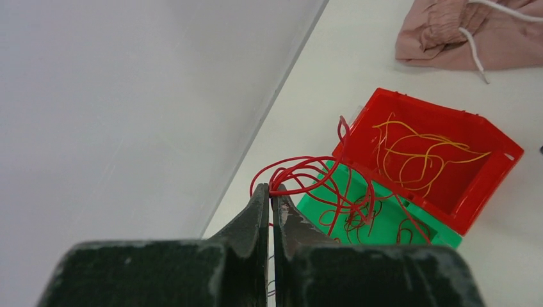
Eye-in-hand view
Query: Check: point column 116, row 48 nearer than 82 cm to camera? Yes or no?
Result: Yes
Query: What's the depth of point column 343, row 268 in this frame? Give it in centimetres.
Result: 3.2 cm
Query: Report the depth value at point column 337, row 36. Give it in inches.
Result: 23.5 in
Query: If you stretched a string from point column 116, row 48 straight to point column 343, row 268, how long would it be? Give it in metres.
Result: 0.507 m
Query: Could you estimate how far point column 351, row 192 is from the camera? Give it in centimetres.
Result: 42.3 cm
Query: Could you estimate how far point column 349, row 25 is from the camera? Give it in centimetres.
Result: 58.6 cm
